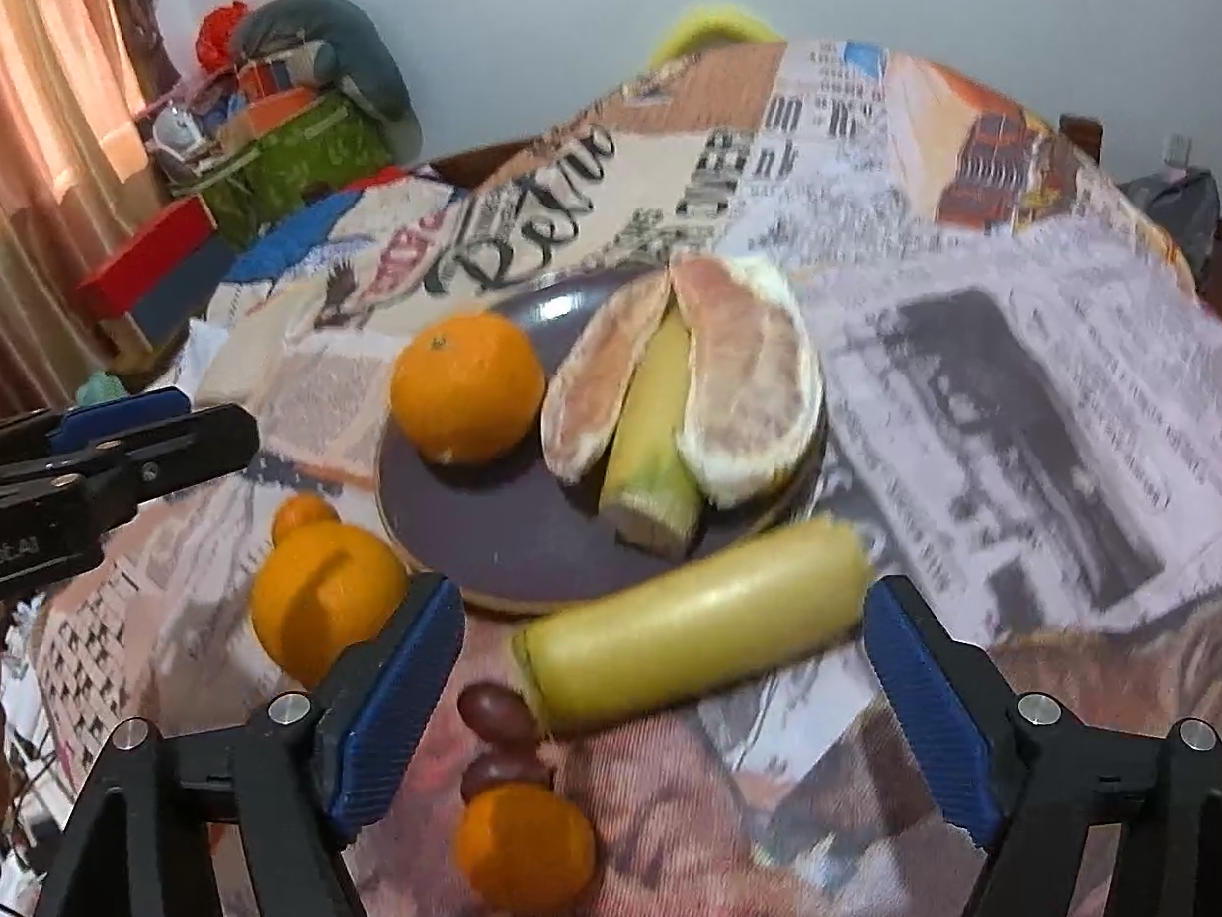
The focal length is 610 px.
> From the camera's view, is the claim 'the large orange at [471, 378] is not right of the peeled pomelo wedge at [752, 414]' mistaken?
No
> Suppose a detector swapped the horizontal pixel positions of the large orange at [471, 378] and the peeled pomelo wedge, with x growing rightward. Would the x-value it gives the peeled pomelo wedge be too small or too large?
Too small
